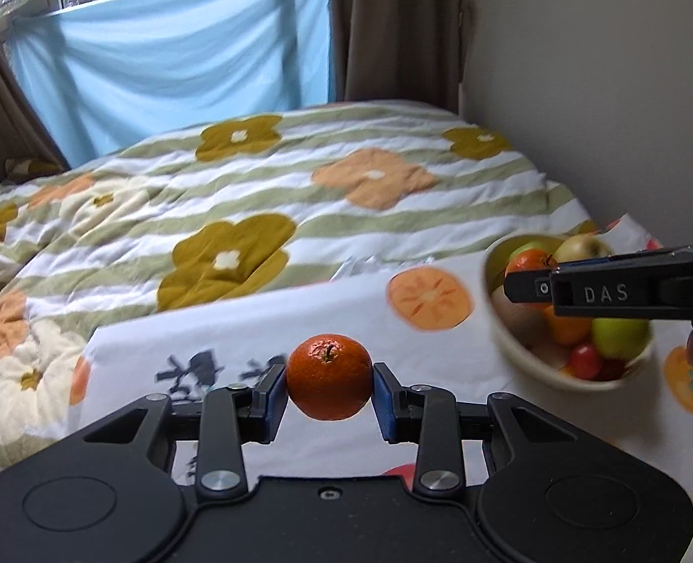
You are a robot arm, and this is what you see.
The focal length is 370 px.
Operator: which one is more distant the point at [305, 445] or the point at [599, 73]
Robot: point at [599, 73]
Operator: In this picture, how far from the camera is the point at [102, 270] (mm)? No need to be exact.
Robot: 669
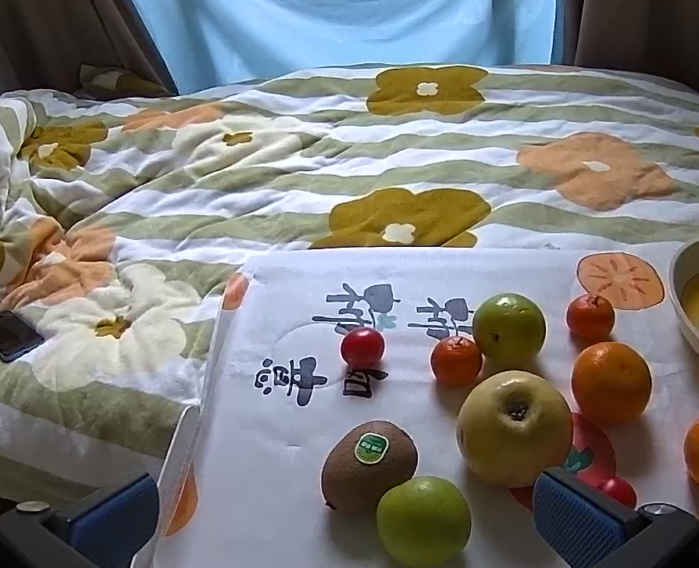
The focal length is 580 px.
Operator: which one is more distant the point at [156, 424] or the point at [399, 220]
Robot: point at [399, 220]
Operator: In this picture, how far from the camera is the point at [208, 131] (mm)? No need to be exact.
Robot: 1190
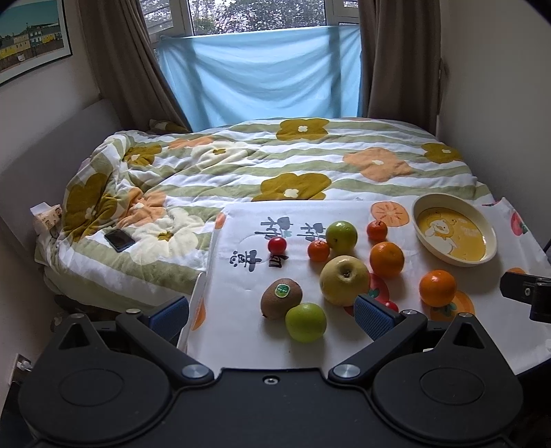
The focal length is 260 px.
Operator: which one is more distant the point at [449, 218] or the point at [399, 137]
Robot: point at [399, 137]
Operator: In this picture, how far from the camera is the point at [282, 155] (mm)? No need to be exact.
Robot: 1083
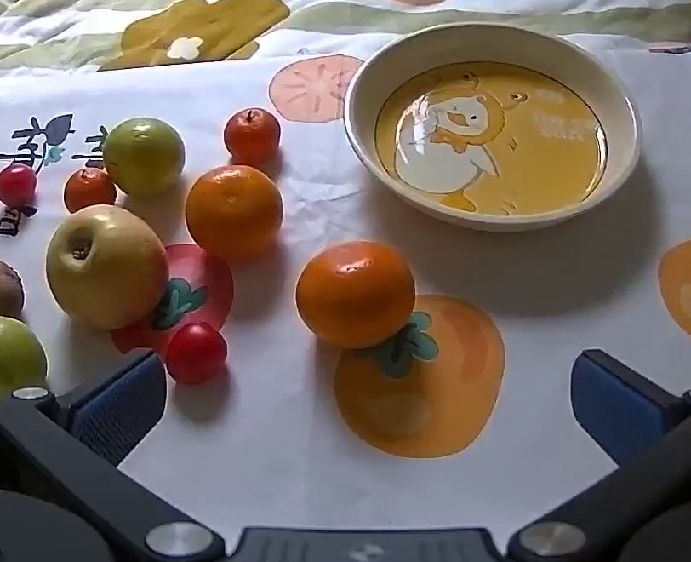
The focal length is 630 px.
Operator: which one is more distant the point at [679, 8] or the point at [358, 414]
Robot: point at [679, 8]
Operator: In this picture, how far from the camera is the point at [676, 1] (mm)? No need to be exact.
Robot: 763
